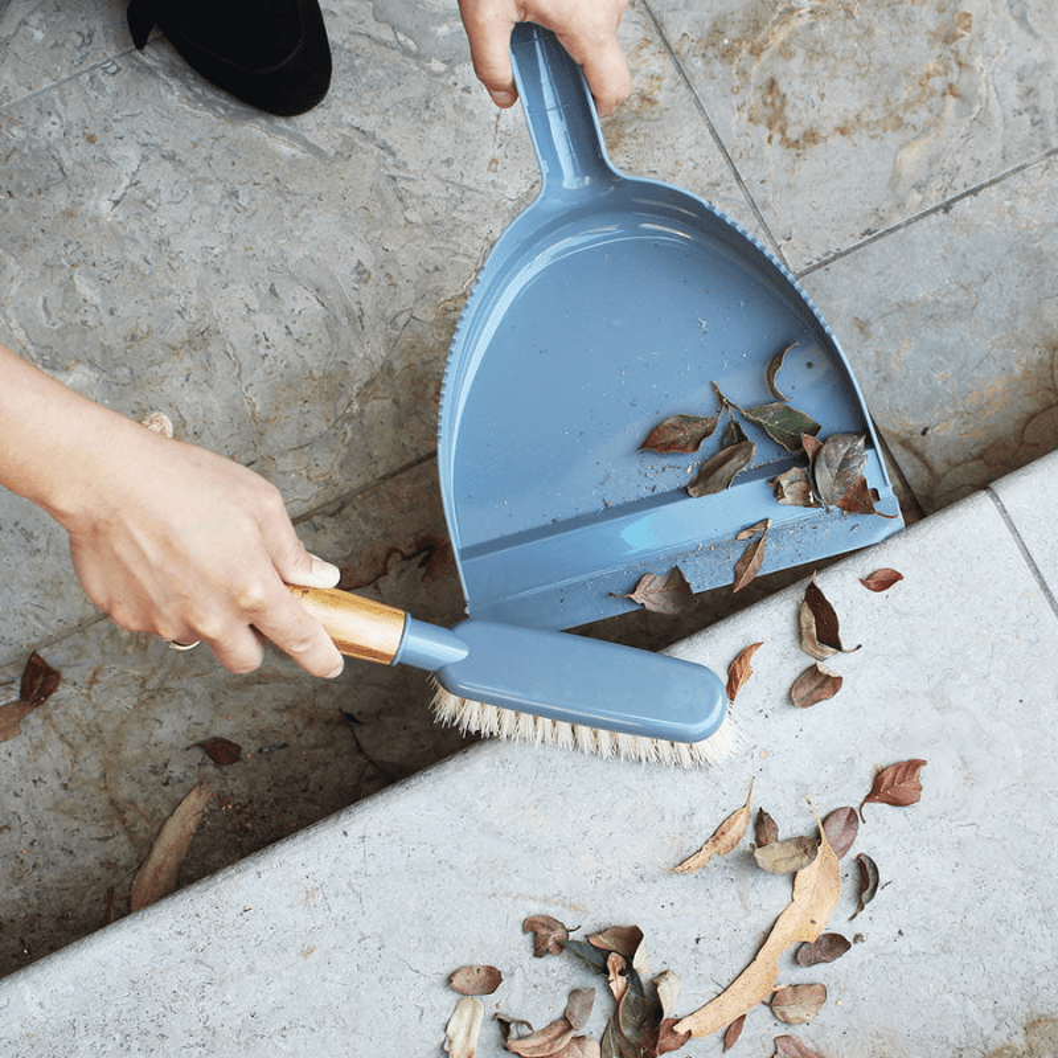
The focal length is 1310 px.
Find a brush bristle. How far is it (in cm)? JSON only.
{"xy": [582, 733], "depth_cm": 70.3}
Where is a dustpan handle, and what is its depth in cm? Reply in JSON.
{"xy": [558, 111], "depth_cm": 68.2}
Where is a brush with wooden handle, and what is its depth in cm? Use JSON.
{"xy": [544, 681], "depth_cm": 65.4}
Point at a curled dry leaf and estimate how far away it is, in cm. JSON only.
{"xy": [780, 936], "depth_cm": 70.8}
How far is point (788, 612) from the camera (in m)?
0.733
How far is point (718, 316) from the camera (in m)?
0.729
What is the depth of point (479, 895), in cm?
71.5
